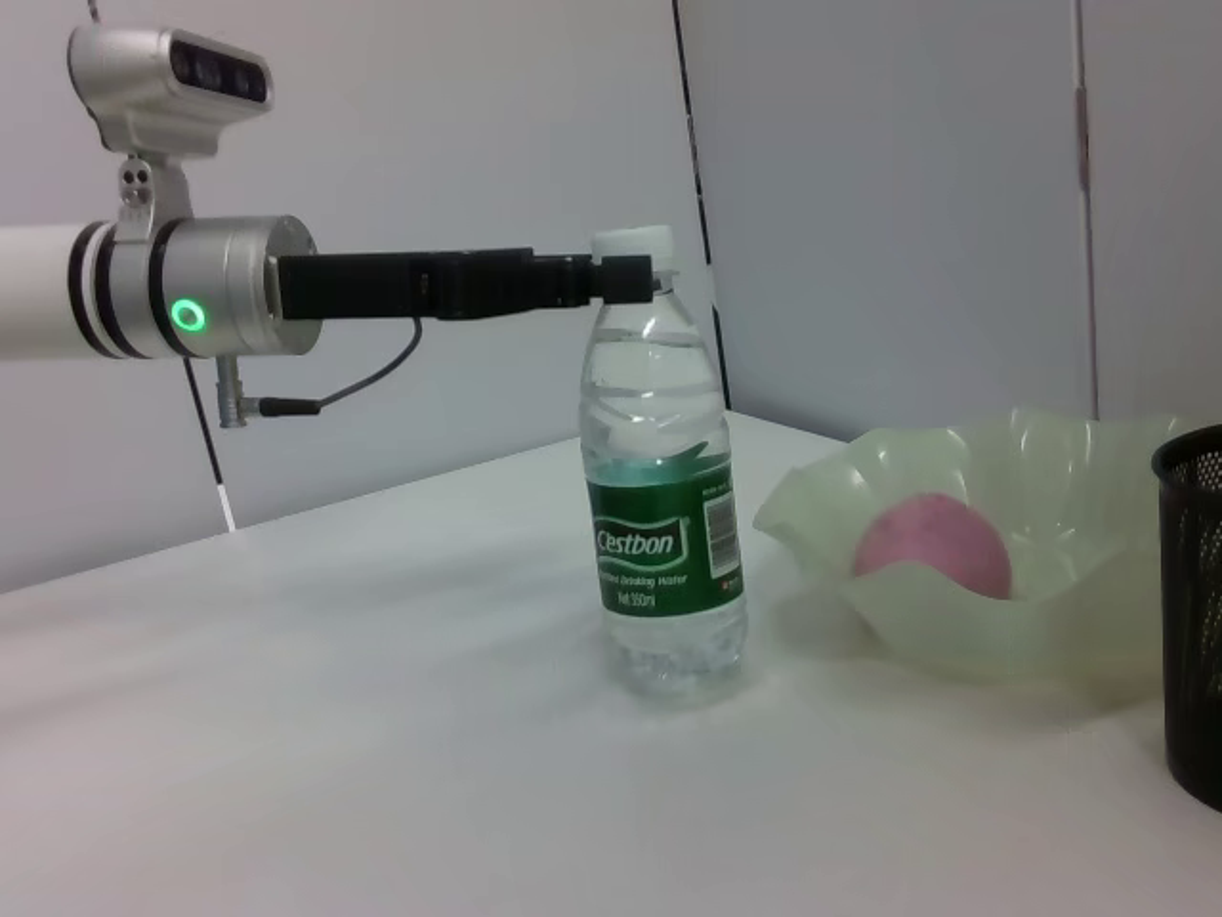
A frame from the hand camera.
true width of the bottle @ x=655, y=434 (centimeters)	5.9
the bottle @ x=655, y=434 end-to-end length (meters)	0.190
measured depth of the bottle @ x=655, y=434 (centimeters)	44.7
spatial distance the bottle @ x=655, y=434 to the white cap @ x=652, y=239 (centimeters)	7.4
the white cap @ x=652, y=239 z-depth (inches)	17.1
